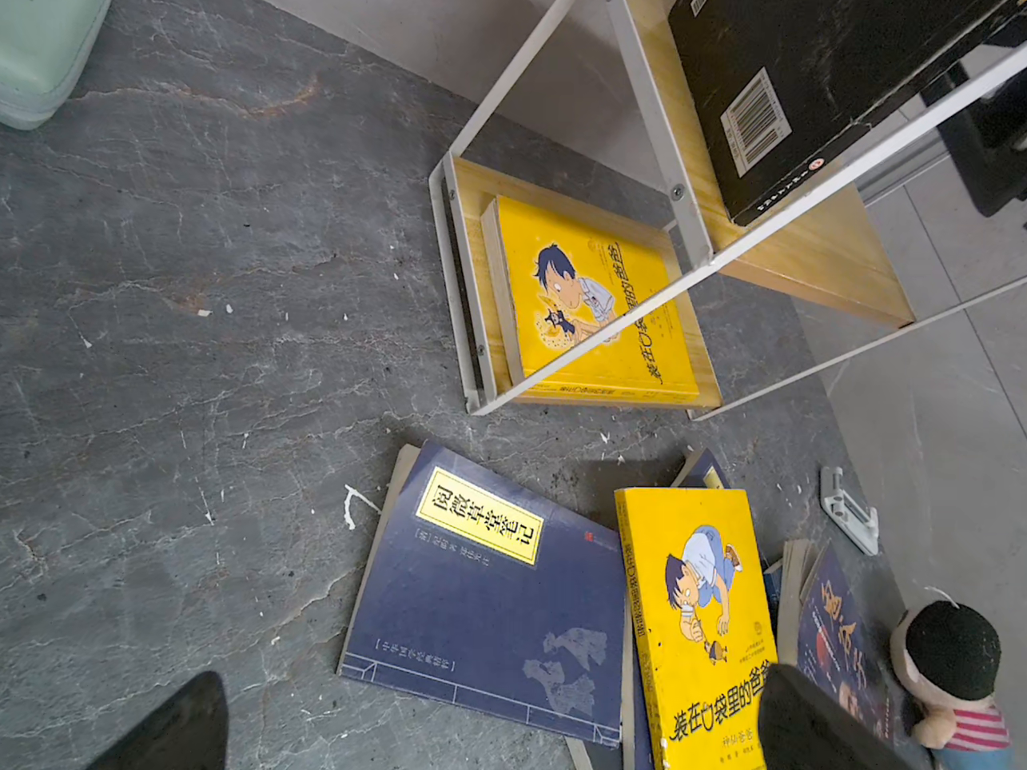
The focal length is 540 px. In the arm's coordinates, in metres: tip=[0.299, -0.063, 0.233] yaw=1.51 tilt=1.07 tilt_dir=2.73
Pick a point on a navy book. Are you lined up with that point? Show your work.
Navy book: pixel (489, 614)
Where the gripper would land if lowered vertically: (240, 717)
Error right in the picture ≈ 0.131 m
Error up in the picture ≈ 0.051 m
Picture right, in the arm's axes = (cos(yaw), sin(yaw)) = (cos(1.51), sin(1.51)) = (0.061, 0.998)
Picture up, in the arm's axes = (-sin(yaw), cos(yaw)) = (-0.998, 0.061)
Move = error right × picture right + error up × picture up = 0.131 × (0.061, 0.998) + 0.051 × (-0.998, 0.061) = (-0.043, 0.134) m
Goal = tip + move = (0.299, -0.063) + (-0.043, 0.134) = (0.256, 0.071) m
Length of the move = √((-0.043)² + 0.134²) = 0.141 m
Lined up (within 0.02 m)? 0.141 ≥ 0.02, so no
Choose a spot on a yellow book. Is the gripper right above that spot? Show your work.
Yellow book: pixel (686, 531)
Where the gripper would land if lowered vertically: (240, 717)
Error right in the picture ≈ 0.301 m
Error up in the picture ≈ 0.120 m
Picture right, in the arm's axes = (cos(yaw), sin(yaw)) = (cos(1.51), sin(1.51)) = (0.061, 0.998)
Picture up, in the arm's axes = (-sin(yaw), cos(yaw)) = (-0.998, 0.061)
Move = error right × picture right + error up × picture up = 0.301 × (0.061, 0.998) + 0.120 × (-0.998, 0.061) = (-0.101, 0.308) m
Goal = tip + move = (0.299, -0.063) + (-0.101, 0.308) = (0.198, 0.245) m
Length of the move = √((-0.101)² + 0.308²) = 0.324 m
Lined up (within 0.02 m)? 0.324 ≥ 0.02, so no
